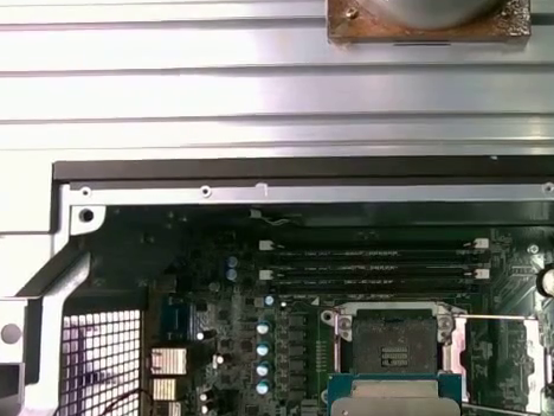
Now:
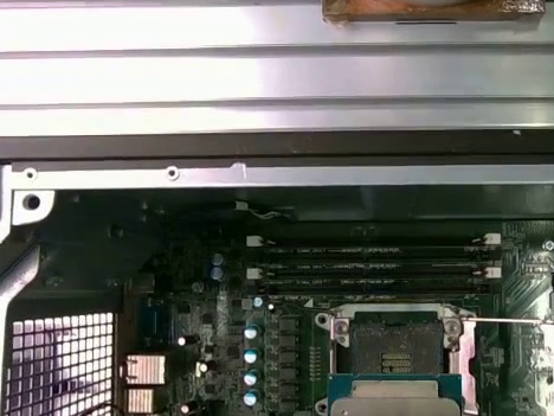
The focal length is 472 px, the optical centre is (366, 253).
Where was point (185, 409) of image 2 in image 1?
[203, 397]
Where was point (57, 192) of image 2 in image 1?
[107, 207]
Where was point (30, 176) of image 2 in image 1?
[85, 193]
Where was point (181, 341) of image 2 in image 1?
[200, 336]
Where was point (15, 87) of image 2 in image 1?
[45, 103]
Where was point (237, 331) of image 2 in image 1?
[250, 326]
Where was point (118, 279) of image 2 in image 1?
[147, 279]
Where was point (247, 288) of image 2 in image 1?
[260, 288]
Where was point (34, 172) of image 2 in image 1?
[89, 190]
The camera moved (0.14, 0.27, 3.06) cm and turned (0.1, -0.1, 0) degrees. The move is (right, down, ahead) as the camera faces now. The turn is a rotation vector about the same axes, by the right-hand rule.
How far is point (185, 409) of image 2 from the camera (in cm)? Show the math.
In image 1: (203, 397)
Lens distortion: small
With the camera's turn undone = (203, 397) rotated by (-0.1, 0.1, 0) degrees = (204, 398)
Parallax in x = 204 - 185 = 19 px
Pixels from centre = 204 - 366 = -162 px
Depth = (focal length * move right - pixels from centre * move ahead) / parallax = (472 * 0.14 - (-162) * 3.06) / 19 = (66.08 - (-495.72)) / 19 = 561.8 / 19 = 29.6 cm
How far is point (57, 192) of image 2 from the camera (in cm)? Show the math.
In image 1: (107, 207)
Lens distortion: small
With the camera's turn undone = (107, 207) rotated by (-0.1, 0.1, 0) degrees = (108, 208)
Parallax in x = 108 - 57 = 51 px
Pixels from centre = 108 - 366 = -258 px
Depth = (focal length * move right - pixels from centre * move ahead) / parallax = (472 * 0.14 - (-258) * 3.06) / 51 = (66.08 - (-789.48)) / 51 = 855.56 / 51 = 16.8 cm
